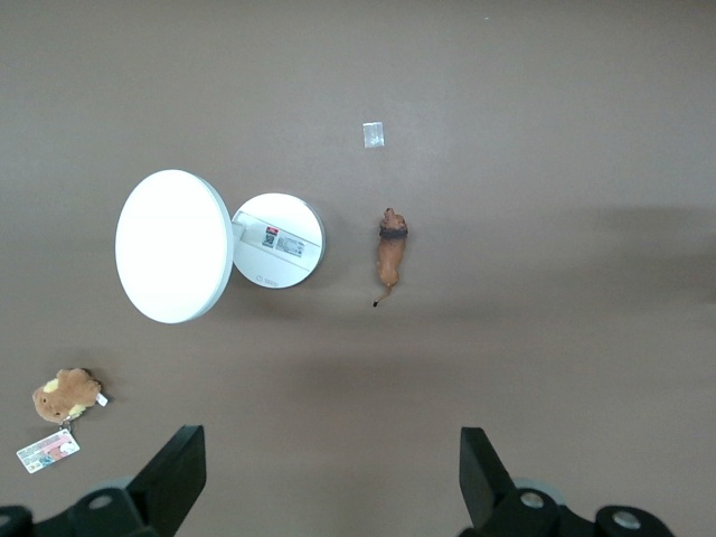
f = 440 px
- So how far away from us is the white stand @ (179, 245) in this picture? I need it in cm.
- 32.6 cm.
- How far is it from the lion statue @ (389, 255) over to the white stand @ (179, 245)? I need it in cm.
- 25.7 cm.
- How far off is the brown plush @ (64, 394) from pixel (627, 200)? I need it in cm.
- 77.4 cm.
- Is pixel (627, 200) out past 90 cm from the camera?
- No.
- How far does the camera sit from the lion statue @ (389, 255)? I need it in cm.
- 51.8 cm.
- How far from pixel (376, 451) is pixel (436, 469)? I need it in cm.
- 8.8 cm.
- What's the distance to pixel (696, 510) from the camera position? I need it in cm.
- 59.5 cm.
